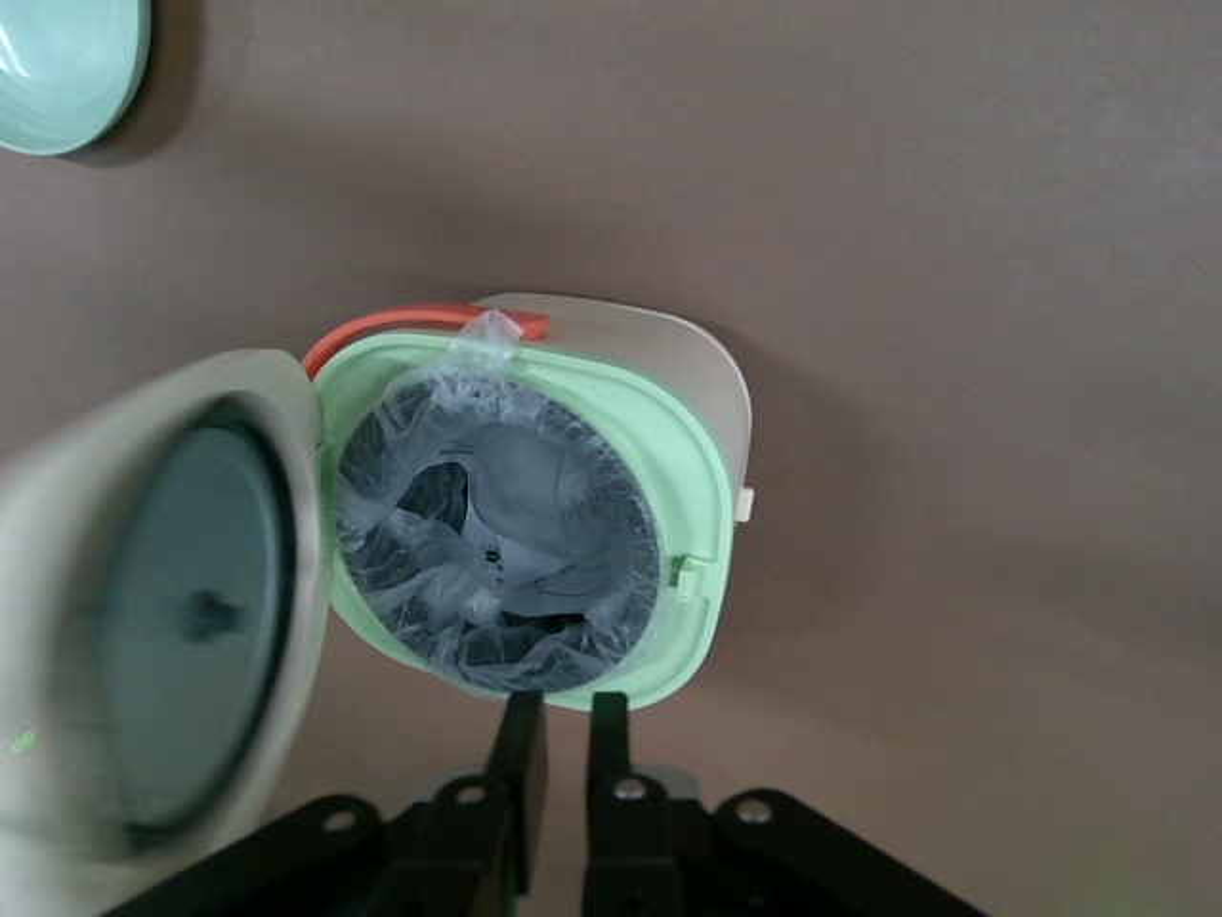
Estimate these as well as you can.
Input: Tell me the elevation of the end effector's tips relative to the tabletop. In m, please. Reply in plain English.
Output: The tool tip's height over the tabletop is 0.293 meters.
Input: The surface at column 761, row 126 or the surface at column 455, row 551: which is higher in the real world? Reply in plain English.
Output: The one that's higher is the surface at column 455, row 551.
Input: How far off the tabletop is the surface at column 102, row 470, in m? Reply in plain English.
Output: Relative to the tabletop, the height of the surface at column 102, row 470 is 0.273 meters.
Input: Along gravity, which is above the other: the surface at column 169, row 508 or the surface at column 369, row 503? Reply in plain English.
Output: Of the surface at column 169, row 508 and the surface at column 369, row 503, the surface at column 169, row 508 is higher.
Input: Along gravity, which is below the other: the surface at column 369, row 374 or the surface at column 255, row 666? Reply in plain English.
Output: The one that's lower is the surface at column 369, row 374.
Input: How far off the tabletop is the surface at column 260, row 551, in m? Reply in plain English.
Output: The surface at column 260, row 551 is 0.200 meters above the tabletop.
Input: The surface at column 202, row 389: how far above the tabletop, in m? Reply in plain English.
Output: Relative to the tabletop, the height of the surface at column 202, row 389 is 0.232 meters.
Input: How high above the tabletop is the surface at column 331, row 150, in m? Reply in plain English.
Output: Relative to the tabletop, the height of the surface at column 331, row 150 is 0.000 meters.
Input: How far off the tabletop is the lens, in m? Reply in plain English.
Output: The camera is 0.411 meters above the tabletop.
